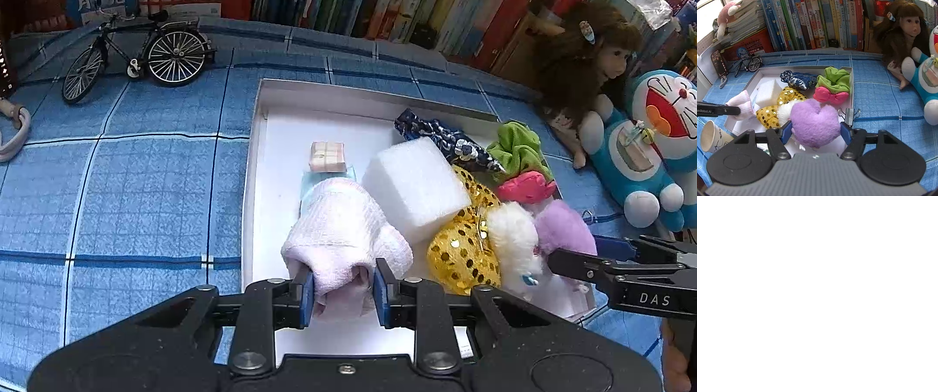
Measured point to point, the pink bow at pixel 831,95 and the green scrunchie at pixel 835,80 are 38mm apart.
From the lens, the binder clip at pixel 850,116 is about 183mm away.
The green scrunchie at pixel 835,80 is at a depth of 228mm.
